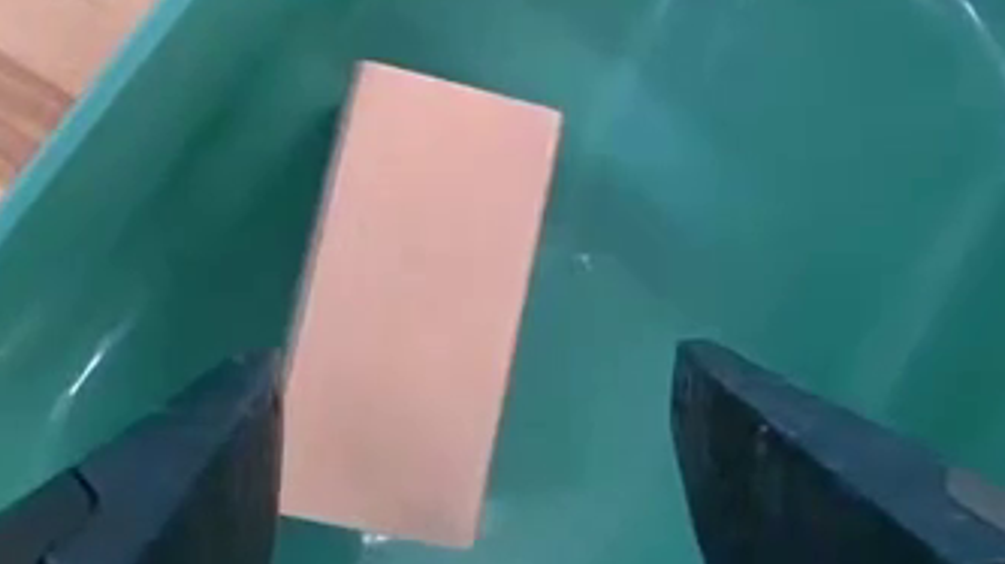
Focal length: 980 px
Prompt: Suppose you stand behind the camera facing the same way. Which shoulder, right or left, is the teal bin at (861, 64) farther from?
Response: Left.

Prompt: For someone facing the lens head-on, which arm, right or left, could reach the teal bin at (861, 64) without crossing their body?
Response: Left.

